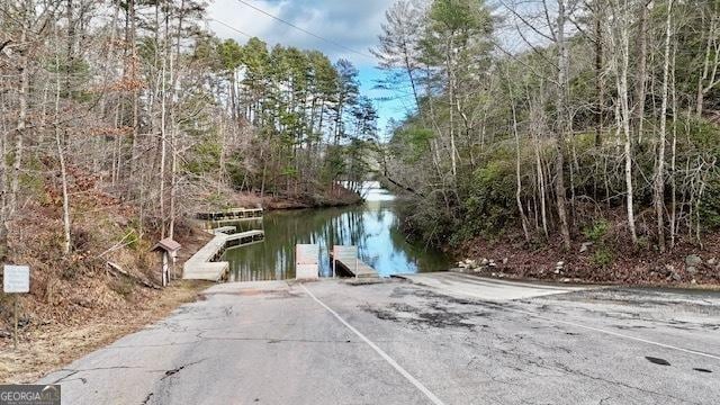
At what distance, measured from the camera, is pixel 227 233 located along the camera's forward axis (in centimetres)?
3300

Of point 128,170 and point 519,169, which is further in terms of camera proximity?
point 128,170

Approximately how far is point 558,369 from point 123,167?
22529 mm

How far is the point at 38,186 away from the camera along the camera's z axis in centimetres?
1109

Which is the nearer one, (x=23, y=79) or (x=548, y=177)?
(x=23, y=79)

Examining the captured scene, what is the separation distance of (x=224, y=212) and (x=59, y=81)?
96.9 feet

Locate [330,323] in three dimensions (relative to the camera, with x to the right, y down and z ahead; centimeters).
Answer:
(-57, 230, 873)

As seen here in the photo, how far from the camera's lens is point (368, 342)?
7.03m

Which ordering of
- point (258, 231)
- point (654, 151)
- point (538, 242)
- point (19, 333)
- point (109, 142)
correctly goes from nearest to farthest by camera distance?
point (19, 333), point (654, 151), point (538, 242), point (109, 142), point (258, 231)

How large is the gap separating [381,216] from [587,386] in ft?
157

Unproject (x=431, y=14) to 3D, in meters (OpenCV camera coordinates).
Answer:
(3.44, -9.08, 22.12)

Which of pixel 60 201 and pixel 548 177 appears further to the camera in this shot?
pixel 548 177

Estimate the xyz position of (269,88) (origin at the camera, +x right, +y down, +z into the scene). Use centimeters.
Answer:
(-1034, -1304, 5244)

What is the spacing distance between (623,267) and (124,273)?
13.8m

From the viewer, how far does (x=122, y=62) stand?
17469 mm

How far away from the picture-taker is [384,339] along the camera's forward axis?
7227 millimetres

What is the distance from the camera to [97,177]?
41.4 ft

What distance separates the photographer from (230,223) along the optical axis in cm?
3984

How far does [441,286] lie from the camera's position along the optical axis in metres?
14.3

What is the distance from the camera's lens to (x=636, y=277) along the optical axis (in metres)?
12.7

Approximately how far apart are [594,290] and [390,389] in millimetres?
8890

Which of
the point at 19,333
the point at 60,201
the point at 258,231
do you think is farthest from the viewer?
the point at 258,231

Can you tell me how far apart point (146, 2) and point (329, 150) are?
40.2 metres
